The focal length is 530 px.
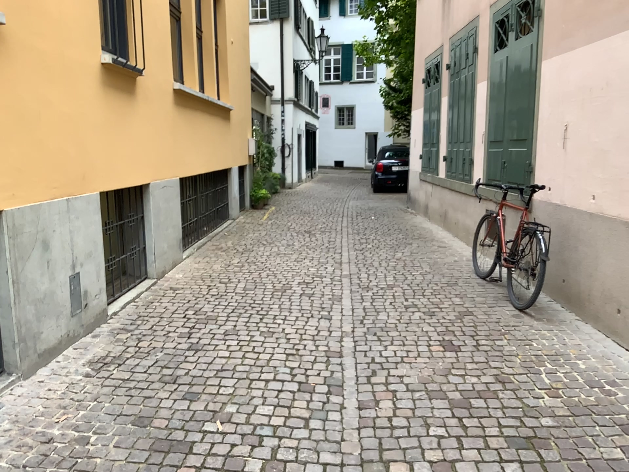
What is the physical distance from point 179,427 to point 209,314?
1.80 meters

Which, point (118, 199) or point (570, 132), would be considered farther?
point (118, 199)

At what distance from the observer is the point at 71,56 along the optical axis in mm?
3676

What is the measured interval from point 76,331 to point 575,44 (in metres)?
4.46

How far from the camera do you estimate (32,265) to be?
10.7 feet

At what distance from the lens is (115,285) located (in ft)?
14.9

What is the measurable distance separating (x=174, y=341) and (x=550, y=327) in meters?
2.87

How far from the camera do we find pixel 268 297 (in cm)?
500

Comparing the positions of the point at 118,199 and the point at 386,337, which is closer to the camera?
the point at 386,337

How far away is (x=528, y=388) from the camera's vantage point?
312cm

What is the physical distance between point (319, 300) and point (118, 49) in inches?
110

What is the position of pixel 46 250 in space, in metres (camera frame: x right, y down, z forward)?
(-1.70, 0.09, 3.41)

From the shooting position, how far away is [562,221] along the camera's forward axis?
14.9 ft

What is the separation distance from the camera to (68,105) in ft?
12.0

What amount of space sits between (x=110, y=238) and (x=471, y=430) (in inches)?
126

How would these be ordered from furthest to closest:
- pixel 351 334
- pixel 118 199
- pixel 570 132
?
pixel 118 199 → pixel 570 132 → pixel 351 334

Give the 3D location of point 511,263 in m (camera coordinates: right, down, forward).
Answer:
(1.79, 0.24, 4.67)

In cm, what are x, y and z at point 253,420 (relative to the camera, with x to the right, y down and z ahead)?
(-30, 98, 282)

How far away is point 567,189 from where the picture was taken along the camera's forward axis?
14.6 ft

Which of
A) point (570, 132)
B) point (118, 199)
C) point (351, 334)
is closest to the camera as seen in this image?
point (351, 334)

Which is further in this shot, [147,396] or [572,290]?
[572,290]

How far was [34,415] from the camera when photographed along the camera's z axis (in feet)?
9.14

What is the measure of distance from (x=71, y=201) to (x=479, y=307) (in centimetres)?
343
